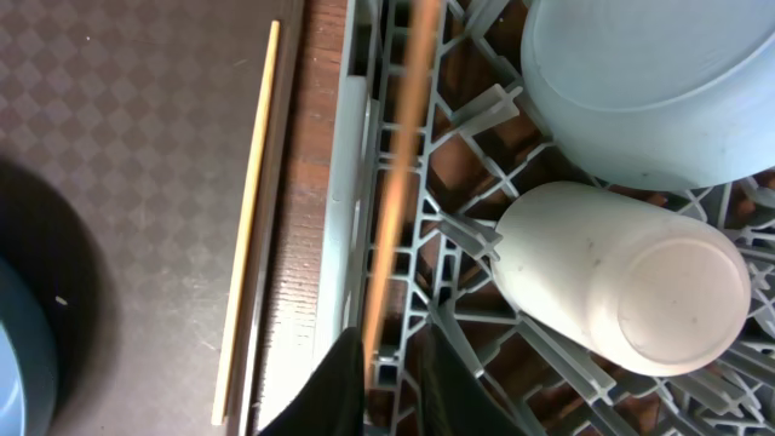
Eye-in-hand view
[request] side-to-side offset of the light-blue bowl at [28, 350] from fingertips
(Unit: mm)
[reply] 178 millimetres left.
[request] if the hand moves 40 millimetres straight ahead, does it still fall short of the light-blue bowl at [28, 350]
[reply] Yes.
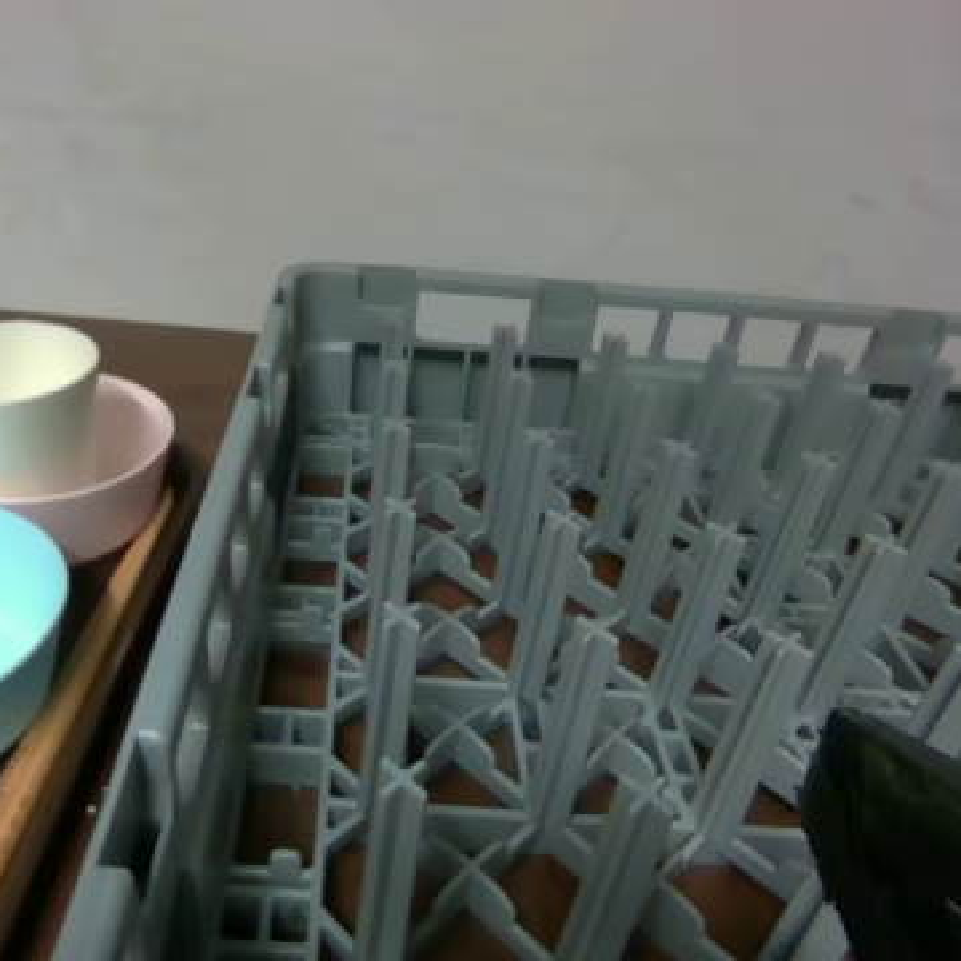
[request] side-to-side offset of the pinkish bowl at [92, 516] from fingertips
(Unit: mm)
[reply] 114 millimetres left.
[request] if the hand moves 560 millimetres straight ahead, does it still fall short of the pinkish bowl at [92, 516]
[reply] No.
